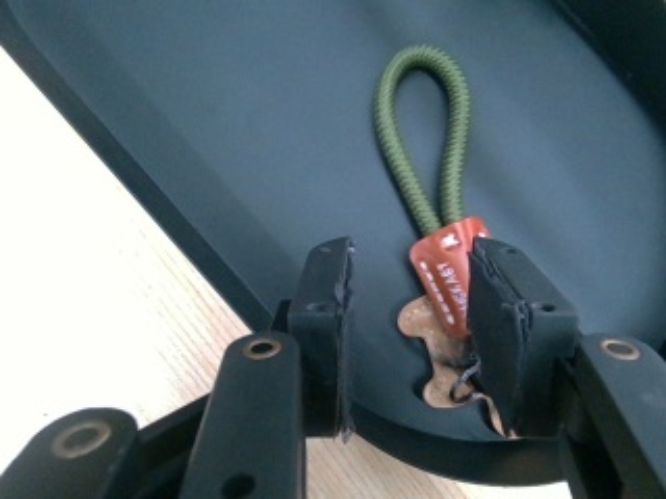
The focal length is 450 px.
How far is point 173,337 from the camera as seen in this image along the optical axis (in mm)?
154

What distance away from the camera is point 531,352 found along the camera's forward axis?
72mm

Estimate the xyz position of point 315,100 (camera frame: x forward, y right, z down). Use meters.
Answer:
(0.159, -0.006, -0.052)

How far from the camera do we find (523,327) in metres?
0.073

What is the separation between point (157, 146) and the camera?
16.1cm

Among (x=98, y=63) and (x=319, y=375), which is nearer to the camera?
(x=319, y=375)

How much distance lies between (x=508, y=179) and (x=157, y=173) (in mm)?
121

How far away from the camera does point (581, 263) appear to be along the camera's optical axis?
14.7cm

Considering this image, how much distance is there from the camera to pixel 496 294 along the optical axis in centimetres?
8.2

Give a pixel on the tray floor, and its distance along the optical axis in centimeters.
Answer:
(248, 115), 16.0 centimeters

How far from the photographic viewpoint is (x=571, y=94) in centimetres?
15.3

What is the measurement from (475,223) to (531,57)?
0.218ft

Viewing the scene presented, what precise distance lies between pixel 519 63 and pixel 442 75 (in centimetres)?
2.9

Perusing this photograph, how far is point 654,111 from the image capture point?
14.8 cm

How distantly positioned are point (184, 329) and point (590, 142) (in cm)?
15.3

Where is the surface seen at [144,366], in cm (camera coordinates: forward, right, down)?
(15.3, -6.1, 3.9)

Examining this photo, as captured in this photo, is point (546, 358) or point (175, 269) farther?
point (175, 269)

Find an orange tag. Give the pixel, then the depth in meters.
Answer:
(448, 273), 0.134 meters
